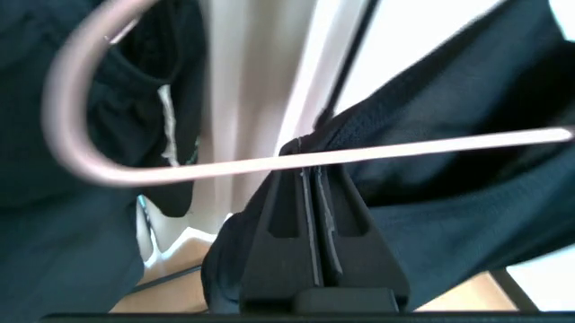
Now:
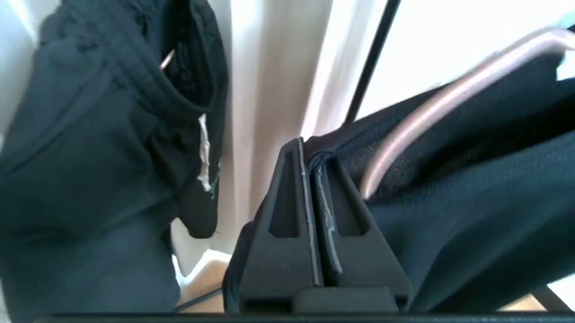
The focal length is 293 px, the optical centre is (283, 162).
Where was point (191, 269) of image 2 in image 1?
[169, 245]
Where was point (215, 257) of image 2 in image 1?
[194, 235]
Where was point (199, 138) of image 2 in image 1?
[162, 112]
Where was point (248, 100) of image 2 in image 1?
[229, 76]
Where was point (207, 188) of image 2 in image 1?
[176, 166]
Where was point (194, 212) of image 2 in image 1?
[161, 189]
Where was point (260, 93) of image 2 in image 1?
[243, 70]
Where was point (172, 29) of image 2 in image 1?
out of view
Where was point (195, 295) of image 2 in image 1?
[172, 270]
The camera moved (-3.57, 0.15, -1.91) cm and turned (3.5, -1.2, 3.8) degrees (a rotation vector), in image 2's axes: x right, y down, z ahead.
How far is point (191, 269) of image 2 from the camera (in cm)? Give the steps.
Same point in image 1: (169, 245)
Lens distortion: small
Corrected for the turn = (169, 245) rotated by (-3.5, 1.2, -3.8) degrees = (180, 271)
Disparity in x = 180 - 191 = -11 px
Pixels from centre = 180 - 283 = -103 px
Depth = (focal length * move right - pixels from centre * move ahead) / disparity = (293 * (-3.57) - (-103) * (-1.91)) / (-11) = (-1046.01 - 196.73) / (-11) = -1242.74 / (-11) = 113.0 cm
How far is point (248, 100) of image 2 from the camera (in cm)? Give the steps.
Same point in image 1: (229, 76)
Lens distortion: small
Corrected for the turn = (229, 76) rotated by (-3.5, 1.2, -3.8) degrees = (231, 99)
Disparity in x = 231 - 248 = -17 px
Pixels from centre = 231 - 283 = -52 px
Depth = (focal length * move right - pixels from centre * move ahead) / disparity = (293 * (-3.57) - (-52) * (-1.91)) / (-17) = (-1046.01 - 99.32) / (-17) = -1145.33 / (-17) = 67.4 cm
